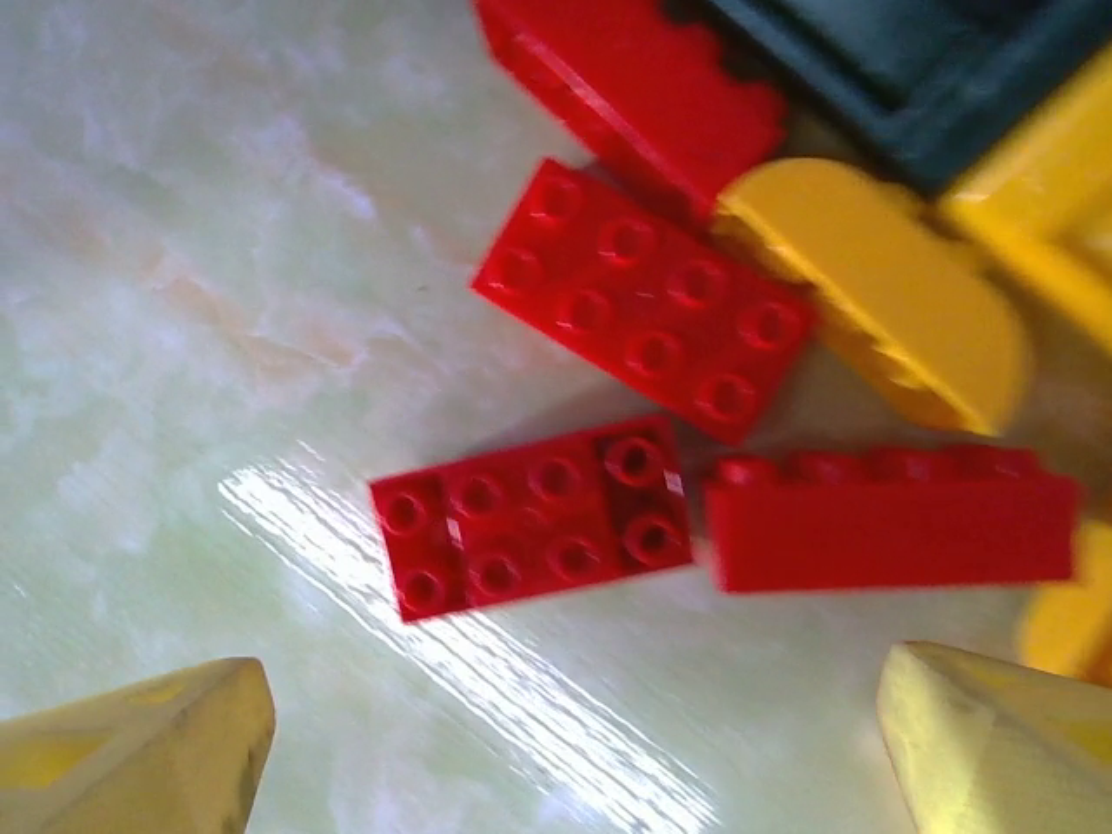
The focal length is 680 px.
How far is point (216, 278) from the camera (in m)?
0.163
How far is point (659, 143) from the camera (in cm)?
12.2
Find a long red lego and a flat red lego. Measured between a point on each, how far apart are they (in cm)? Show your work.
Long red lego: at (892, 520), depth ≈ 12.1 cm
Flat red lego: at (530, 520), depth ≈ 13.8 cm
Gap across the image ≈ 6.6 cm
Depth gap = 13.8 - 12.1 = 1.7 cm
Total distance = sqrt(gap across the image^2 + depth gap^2) = sqrt(6.6^2 + 1.7^2) = 6.8 cm
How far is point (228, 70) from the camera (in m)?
0.161
